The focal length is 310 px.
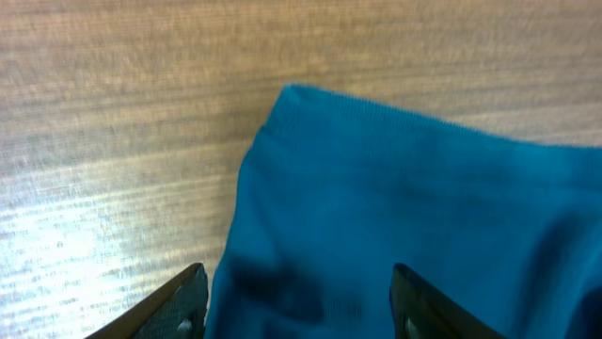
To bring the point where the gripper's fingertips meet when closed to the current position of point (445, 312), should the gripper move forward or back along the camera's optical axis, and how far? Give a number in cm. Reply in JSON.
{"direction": "back", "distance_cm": 3.1}

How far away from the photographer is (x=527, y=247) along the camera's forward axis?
0.14m

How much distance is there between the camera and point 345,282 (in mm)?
123

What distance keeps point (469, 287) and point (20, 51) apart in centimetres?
21.0

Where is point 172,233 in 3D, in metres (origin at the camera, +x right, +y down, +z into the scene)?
(-0.049, 0.024, 0.117)

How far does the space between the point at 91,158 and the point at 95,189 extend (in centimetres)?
1.2

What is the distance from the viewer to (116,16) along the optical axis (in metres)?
0.13

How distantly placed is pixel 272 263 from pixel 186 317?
0.143 feet

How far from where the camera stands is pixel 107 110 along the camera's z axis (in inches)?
4.80

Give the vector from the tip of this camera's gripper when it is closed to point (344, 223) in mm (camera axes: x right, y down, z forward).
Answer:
(19, -12, 32)

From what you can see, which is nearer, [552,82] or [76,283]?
[76,283]

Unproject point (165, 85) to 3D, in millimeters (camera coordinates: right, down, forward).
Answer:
(-57, -36, 127)

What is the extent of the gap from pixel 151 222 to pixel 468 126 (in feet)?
0.47

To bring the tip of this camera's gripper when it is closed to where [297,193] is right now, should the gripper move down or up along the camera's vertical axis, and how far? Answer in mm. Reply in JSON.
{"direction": "up", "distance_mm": 24}

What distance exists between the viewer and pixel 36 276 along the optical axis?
4.25 inches

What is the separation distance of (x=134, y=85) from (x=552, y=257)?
0.643ft

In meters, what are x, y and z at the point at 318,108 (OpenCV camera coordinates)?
(0.007, -0.026, 0.128)

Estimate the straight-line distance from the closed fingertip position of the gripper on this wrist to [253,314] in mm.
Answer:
36

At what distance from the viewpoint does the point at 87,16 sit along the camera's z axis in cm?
12.8

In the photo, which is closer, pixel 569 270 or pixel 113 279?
pixel 113 279

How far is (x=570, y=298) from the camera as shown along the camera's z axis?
0.13m

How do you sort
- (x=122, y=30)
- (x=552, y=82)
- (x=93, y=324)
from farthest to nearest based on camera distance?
(x=552, y=82)
(x=122, y=30)
(x=93, y=324)

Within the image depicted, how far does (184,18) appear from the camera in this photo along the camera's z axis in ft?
0.44

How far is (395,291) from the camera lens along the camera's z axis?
91mm

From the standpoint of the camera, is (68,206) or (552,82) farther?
(552,82)

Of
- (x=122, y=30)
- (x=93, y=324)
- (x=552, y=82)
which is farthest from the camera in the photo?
(x=552, y=82)

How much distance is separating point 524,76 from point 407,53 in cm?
6.2
